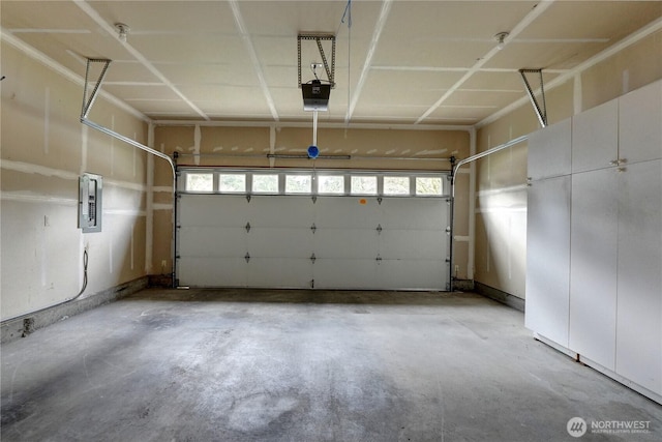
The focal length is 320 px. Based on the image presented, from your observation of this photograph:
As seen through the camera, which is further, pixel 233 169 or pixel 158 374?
pixel 233 169

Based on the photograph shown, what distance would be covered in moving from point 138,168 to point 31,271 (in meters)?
2.50

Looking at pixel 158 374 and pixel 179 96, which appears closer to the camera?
pixel 158 374

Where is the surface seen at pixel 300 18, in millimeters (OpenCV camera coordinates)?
(-249, -1654, 2641)

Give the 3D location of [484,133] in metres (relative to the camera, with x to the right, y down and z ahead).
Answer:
(2.60, -1.49, 5.47)

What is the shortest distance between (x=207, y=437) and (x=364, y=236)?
4.28 metres

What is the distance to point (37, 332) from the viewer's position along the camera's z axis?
3340mm

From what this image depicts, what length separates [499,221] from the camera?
16.3 feet

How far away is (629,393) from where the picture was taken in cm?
229

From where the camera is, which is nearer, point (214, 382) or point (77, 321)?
point (214, 382)

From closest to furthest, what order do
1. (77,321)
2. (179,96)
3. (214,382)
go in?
1. (214,382)
2. (77,321)
3. (179,96)

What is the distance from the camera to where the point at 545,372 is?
103 inches

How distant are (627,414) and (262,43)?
3983mm

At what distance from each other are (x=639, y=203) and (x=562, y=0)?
1.55m

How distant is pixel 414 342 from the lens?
3.25 metres

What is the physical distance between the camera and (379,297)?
5.24 m

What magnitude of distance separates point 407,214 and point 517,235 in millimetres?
1813

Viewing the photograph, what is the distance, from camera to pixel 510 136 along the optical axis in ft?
15.5

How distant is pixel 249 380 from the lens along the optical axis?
7.91ft

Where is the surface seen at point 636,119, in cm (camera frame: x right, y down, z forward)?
(214, -71, 226)

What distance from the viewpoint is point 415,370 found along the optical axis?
263 centimetres

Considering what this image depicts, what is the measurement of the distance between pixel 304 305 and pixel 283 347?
1.55 m

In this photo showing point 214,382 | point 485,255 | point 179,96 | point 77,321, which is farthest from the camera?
point 485,255
